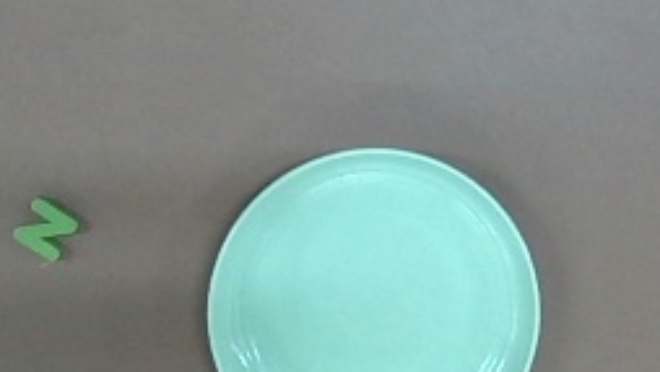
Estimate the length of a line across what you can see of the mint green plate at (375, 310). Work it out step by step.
Real size: about 19.8 cm
Edge pixels: (209, 313), (541, 313)
Size in the image = 541 - 209 = 332 px
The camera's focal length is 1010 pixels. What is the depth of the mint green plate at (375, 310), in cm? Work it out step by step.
Distance = focal length * real size / size in the image = 1010 * 19.8 / 332 = 60.2 cm
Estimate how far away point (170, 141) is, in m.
0.618
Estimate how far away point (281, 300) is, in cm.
61.6
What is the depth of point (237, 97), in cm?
61.9
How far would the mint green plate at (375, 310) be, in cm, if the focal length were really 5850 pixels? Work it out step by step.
Distance = focal length * real size / size in the image = 5850 * 19.8 / 332 = 348.9 cm
